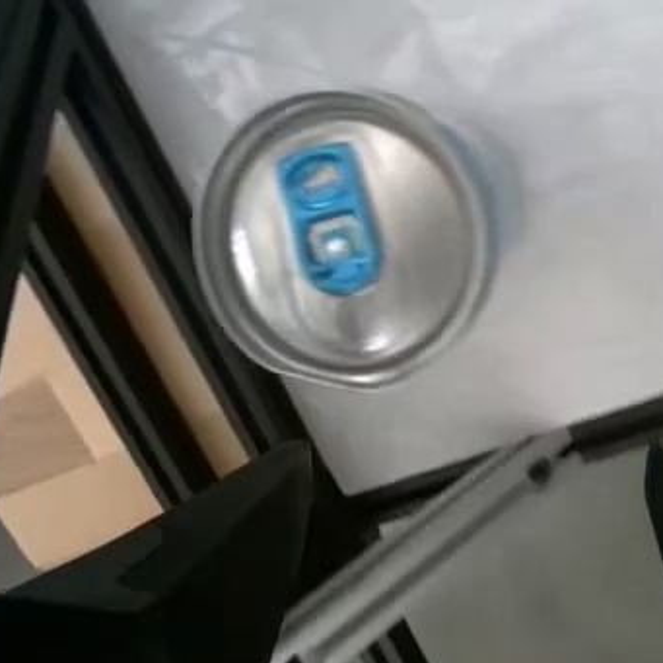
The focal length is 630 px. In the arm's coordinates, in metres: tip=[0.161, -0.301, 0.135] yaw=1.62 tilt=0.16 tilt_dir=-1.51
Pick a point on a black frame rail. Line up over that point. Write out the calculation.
Black frame rail: pixel (2, 292)
Spot straight below the gripper: (504, 275)
Error right in the image ≈ -0.140 m
Error up in the image ≈ 0.012 m (as if seen from straight overhead; perspective puts the point's pixel below the landing spot)
Image right, in the arm's axes = (cos(yaw), sin(yaw)) = (cos(1.62), sin(1.62)) = (-0.049, 0.999)
Image up, in the arm's axes = (-sin(yaw), cos(yaw)) = (-0.999, -0.049)
Move = error right * image right + error up * image up = -0.140 * (-0.049, 0.999) + 0.012 * (-0.999, -0.049) = (-0.005, -0.140) m
Goal = tip + move = (0.161, -0.301) + (-0.005, -0.140) = (0.156, -0.441) m
Length of the move = sqrt((-0.005)^2 + (-0.140)^2) = 0.140 m
Already lined up (within 0.02 m)? 0.140 >= 0.02, so no
